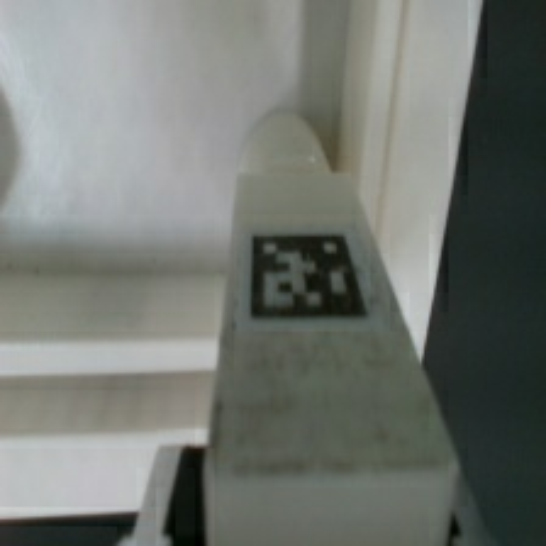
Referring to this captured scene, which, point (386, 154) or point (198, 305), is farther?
point (198, 305)

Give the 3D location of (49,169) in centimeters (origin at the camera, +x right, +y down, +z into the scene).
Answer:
(-7.6, -1.9, 12.9)

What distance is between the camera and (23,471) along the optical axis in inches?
5.04

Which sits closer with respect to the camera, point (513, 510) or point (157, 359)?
point (157, 359)

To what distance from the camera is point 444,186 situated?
11.9 centimetres

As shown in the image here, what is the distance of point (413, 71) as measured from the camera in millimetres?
108

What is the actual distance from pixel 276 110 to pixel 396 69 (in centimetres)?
4.2

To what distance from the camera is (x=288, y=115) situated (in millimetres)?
131

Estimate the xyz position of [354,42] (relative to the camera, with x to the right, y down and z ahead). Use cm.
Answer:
(2.4, -4.0, 12.1)

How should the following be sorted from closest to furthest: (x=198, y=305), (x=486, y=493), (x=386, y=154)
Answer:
1. (x=386, y=154)
2. (x=198, y=305)
3. (x=486, y=493)

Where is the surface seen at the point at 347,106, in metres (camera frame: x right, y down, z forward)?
(0.023, -0.030, 0.127)

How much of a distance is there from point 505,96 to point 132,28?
13.1cm

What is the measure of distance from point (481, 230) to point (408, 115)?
6.6 centimetres

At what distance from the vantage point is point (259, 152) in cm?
12.2

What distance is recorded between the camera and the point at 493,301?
6.59 inches

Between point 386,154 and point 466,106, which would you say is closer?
point 386,154

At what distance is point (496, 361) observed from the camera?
17.7 cm

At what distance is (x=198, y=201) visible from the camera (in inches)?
5.44

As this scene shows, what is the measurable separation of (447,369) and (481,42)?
0.264 ft

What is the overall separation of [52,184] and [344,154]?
9.9 cm

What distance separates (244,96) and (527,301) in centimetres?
13.4

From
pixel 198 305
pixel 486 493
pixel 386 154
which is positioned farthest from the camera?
pixel 486 493

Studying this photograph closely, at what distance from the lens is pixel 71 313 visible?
130 mm
